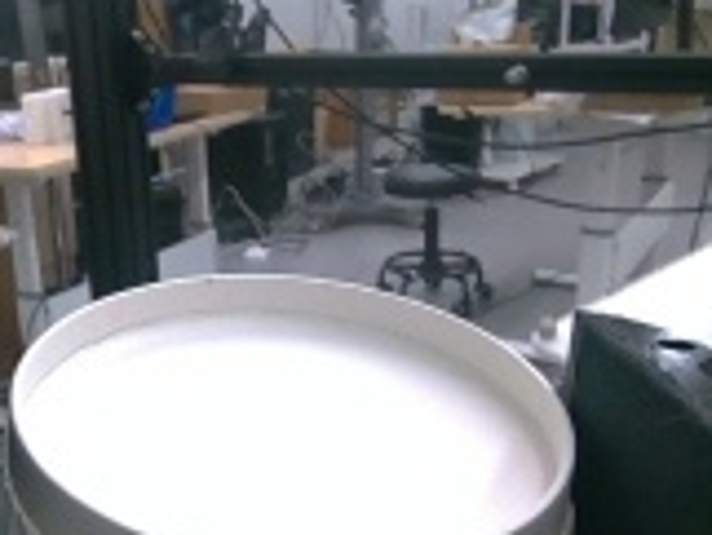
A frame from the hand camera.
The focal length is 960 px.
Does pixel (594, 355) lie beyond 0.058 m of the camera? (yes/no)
Yes

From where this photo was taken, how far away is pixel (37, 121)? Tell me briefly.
Estimated at 2.21 m.

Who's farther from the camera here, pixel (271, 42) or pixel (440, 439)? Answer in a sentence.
Pixel (271, 42) is further.

